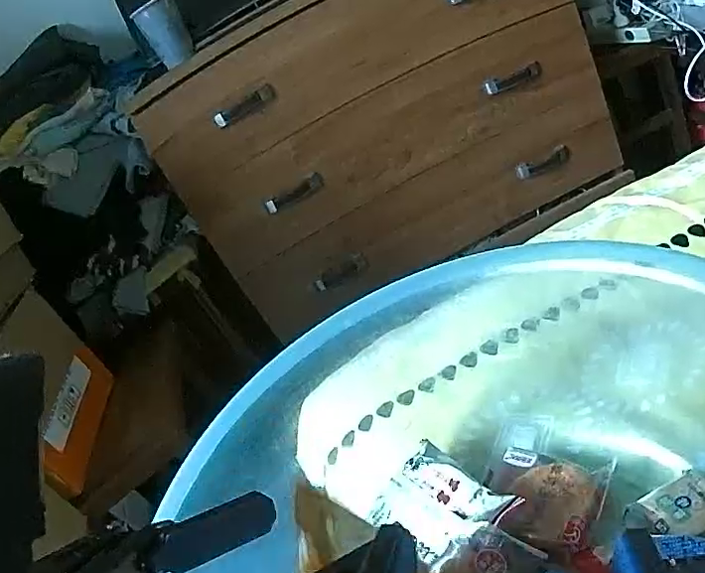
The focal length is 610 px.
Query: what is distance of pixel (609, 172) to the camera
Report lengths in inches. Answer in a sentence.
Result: From the lens, pixel (609, 172) is about 43.9 in away.
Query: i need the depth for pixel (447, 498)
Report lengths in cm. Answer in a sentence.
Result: The camera sees pixel (447, 498) at a depth of 31.1 cm.
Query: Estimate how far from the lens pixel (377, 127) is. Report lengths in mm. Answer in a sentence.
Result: Measured from the camera, pixel (377, 127) is 1006 mm away.
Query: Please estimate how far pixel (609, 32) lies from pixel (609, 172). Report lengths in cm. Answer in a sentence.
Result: A string stretched from pixel (609, 32) to pixel (609, 172) would measure 30.1 cm.
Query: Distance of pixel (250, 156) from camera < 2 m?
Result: Yes.
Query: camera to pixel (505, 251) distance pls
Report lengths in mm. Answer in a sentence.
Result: The estimated depth of pixel (505, 251) from the camera is 329 mm.
